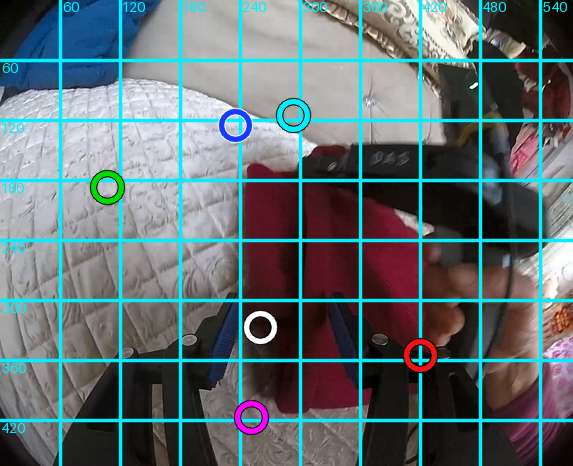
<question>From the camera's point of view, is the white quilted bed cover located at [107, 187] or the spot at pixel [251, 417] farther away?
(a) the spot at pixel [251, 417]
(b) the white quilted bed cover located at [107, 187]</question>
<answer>(b)</answer>
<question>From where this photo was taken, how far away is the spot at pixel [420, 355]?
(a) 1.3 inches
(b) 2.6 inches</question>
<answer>(b)</answer>
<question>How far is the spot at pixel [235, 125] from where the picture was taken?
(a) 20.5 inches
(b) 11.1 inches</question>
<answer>(b)</answer>
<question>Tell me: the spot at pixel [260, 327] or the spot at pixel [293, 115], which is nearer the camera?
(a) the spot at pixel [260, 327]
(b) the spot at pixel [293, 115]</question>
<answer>(a)</answer>
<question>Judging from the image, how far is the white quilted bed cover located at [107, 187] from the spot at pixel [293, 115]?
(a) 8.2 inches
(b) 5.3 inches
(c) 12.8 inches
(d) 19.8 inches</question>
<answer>(c)</answer>
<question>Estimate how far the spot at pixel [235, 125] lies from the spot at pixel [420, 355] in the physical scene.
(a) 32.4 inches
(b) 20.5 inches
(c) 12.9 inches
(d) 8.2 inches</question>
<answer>(c)</answer>
